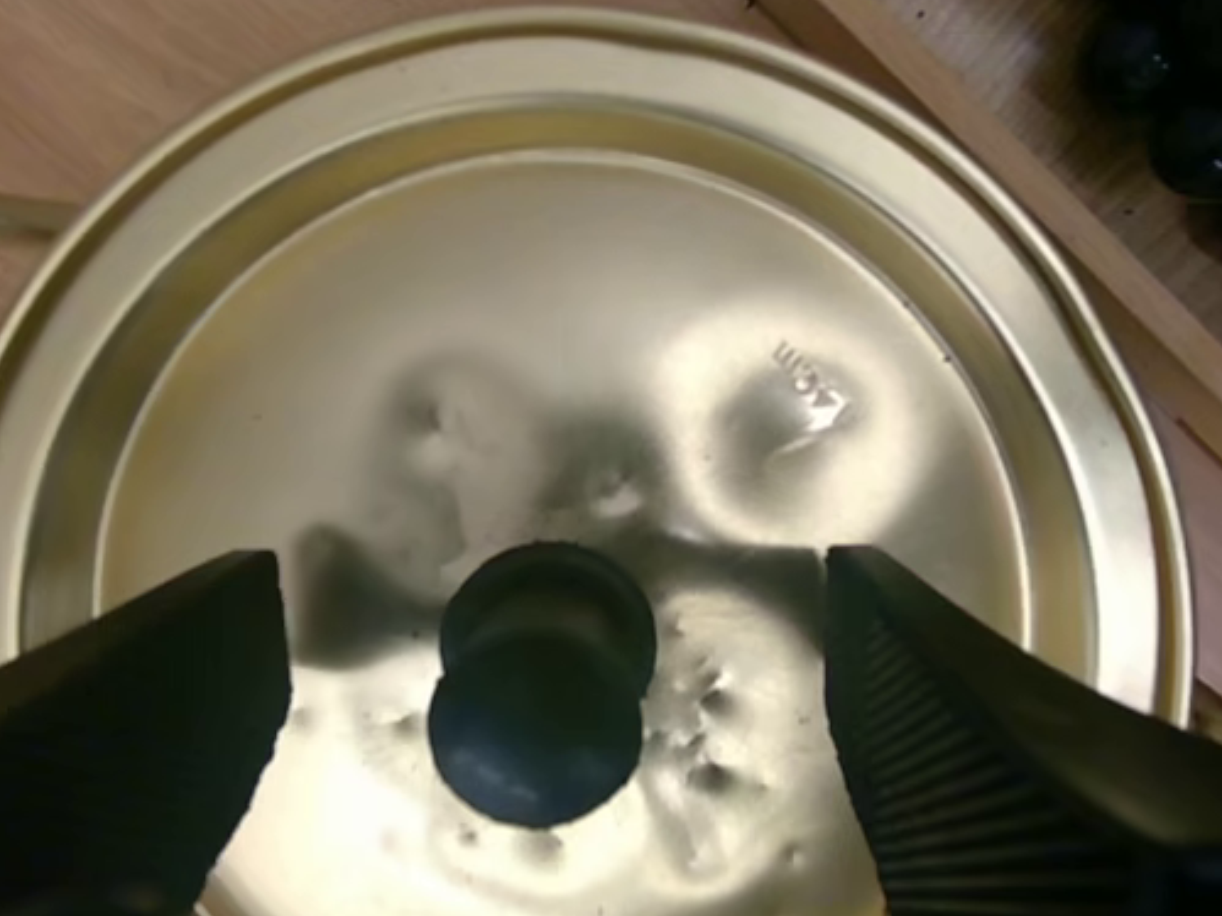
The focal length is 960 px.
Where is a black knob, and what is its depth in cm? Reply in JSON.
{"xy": [547, 633], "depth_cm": 10.4}
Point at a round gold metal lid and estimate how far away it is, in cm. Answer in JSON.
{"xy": [623, 285], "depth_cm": 12.9}
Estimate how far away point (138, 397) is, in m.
0.130
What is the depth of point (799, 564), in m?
0.129
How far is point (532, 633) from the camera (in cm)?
10.3
